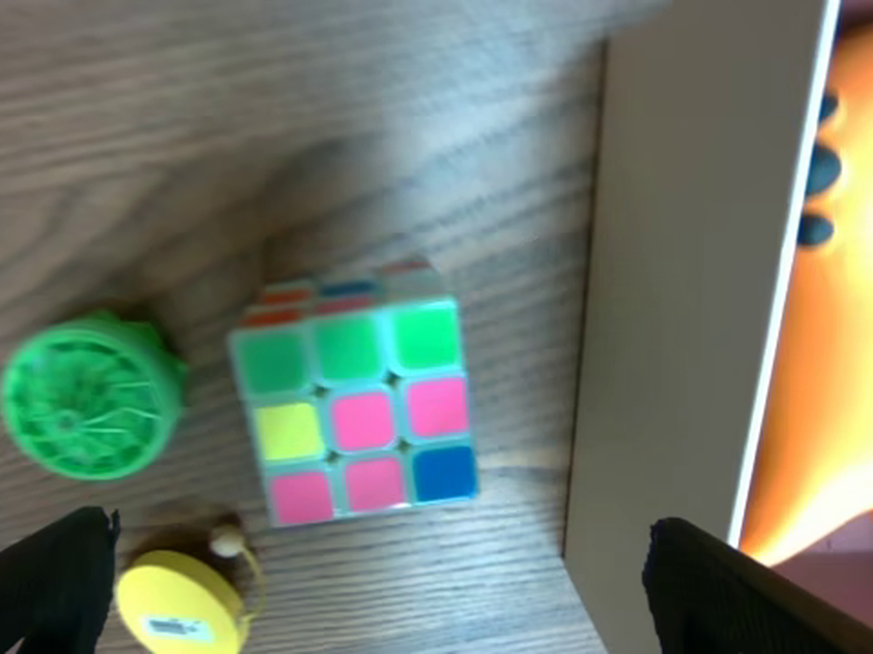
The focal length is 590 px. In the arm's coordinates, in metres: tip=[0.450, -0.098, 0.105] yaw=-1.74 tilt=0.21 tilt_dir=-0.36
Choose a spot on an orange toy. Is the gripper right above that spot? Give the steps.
Orange toy: at (861, 451)
Going straight down, the gripper lands at: (372, 407)
Error right in the image ≈ 0.128 m
Error up in the image ≈ -0.012 m
Image right, in the arm's axes = (cos(yaw), sin(yaw)) = (cos(-1.74), sin(-1.74)) = (-0.168, -0.986)
Image up, in the arm's axes = (-sin(yaw), cos(yaw)) = (0.986, -0.168)
Move = error right × image right + error up × image up = 0.128 × (-0.168, -0.986) + (-0.012) × (0.986, -0.168) = (-0.033, -0.124) m
Target = tip + move = (0.450, -0.098) + (-0.033, -0.124) = (0.417, -0.222) m
Distance to move = √((-0.033)² + (-0.124)²) = 0.128 m
Lined up (within 0.02 m)? 0.128 ≥ 0.02, so no
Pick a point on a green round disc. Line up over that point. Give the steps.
Green round disc: at (93, 378)
Going straight down, the gripper lands at: (372, 407)
Error right in the image ≈ -0.084 m
Error up in the image ≈ -0.003 m
Image right, in the arm's axes = (cos(yaw), sin(yaw)) = (cos(-1.74), sin(-1.74)) = (-0.168, -0.986)
Image up, in the arm's axes = (-sin(yaw), cos(yaw)) = (0.986, -0.168)
Move = error right × image right + error up × image up = -0.084 × (-0.168, -0.986) + (-0.003) × (0.986, -0.168) = (0.011, 0.083) m
Target = tip + move = (0.450, -0.098) + (0.011, 0.083) = (0.461, -0.015) m
Distance to move = √(0.011² + 0.083²) = 0.084 m
Lined up to begin with (within 0.02 m)? 0.084 ≥ 0.02, so no
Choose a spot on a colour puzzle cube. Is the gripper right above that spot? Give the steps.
Colour puzzle cube: at (342, 346)
Going straight down, the gripper lands at: (372, 407)
Error right in the image ≈ -0.007 m
Error up in the image ≈ 0.017 m
Image right, in the arm's axes = (cos(yaw), sin(yaw)) = (cos(-1.74), sin(-1.74)) = (-0.168, -0.986)
Image up, in the arm's axes = (-sin(yaw), cos(yaw)) = (0.986, -0.168)
Move = error right × image right + error up × image up = -0.007 × (-0.168, -0.986) + 0.017 × (0.986, -0.168) = (0.018, 0.004) m
Target = tip + move = (0.450, -0.098) + (0.018, 0.004) = (0.468, -0.094) m
Distance to move = √(0.018² + 0.004²) = 0.018 m
Lined up (within 0.02 m)? 0.018 < 0.02, so yes
